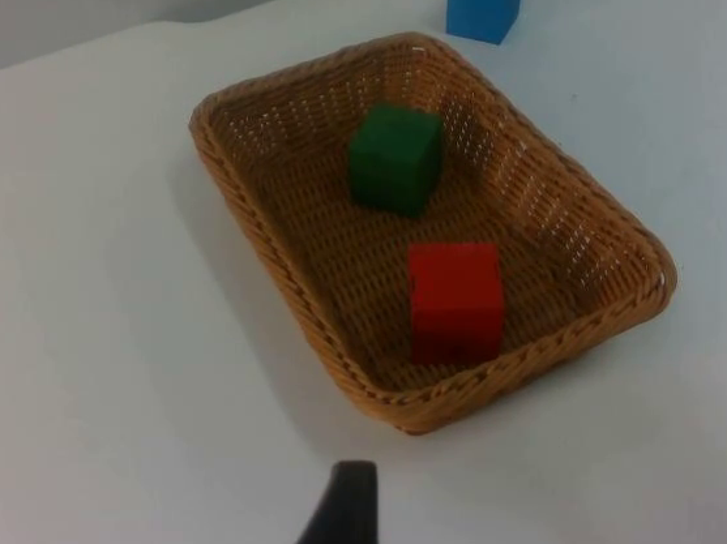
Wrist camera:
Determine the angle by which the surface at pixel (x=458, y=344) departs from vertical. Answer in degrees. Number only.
1
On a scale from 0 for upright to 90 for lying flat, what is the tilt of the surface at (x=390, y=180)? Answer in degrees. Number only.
1
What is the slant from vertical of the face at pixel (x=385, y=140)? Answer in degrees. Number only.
88
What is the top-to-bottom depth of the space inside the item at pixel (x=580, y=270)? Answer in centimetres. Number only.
5.5
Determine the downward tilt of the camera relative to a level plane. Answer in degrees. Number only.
49
